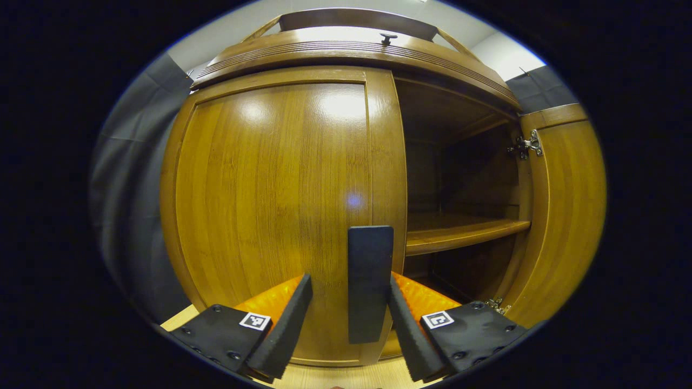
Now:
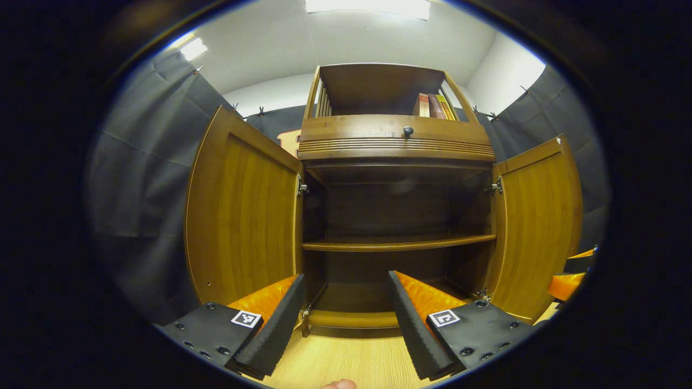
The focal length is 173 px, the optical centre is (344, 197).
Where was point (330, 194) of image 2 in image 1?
hidden
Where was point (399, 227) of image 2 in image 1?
hidden
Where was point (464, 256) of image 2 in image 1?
[464, 247]
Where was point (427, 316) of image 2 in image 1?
on the gripper
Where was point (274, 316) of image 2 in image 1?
on the gripper
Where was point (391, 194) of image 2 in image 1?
hidden
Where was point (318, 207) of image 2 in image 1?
hidden
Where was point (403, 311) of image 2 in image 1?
on the gripper
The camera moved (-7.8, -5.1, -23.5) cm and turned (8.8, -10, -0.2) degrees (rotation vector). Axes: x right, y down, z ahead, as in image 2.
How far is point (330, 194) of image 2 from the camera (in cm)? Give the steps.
In image 1: hidden, so can't triangulate
Estimated depth ≈ 72.0 cm
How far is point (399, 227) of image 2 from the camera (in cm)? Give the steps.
In image 1: hidden, so can't triangulate
Estimated depth ≈ 70.2 cm
